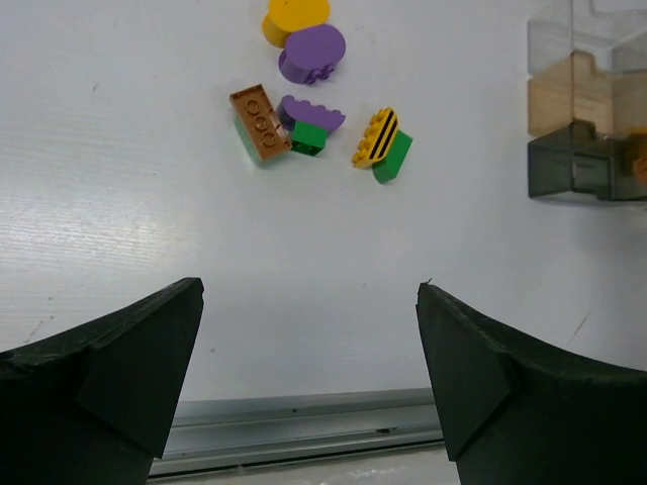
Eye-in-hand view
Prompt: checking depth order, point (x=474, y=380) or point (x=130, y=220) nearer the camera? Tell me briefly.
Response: Point (x=474, y=380), I think.

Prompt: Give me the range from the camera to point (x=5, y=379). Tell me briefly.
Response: Depth: 0.060 m.

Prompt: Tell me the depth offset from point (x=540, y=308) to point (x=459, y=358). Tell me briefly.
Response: Looks like -0.388 m.

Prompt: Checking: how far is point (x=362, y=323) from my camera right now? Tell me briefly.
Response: About 0.411 m.

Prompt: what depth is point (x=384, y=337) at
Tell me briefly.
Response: I'd say 0.418 m.

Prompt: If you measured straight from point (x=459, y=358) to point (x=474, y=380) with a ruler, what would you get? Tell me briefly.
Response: Just about 0.011 m.

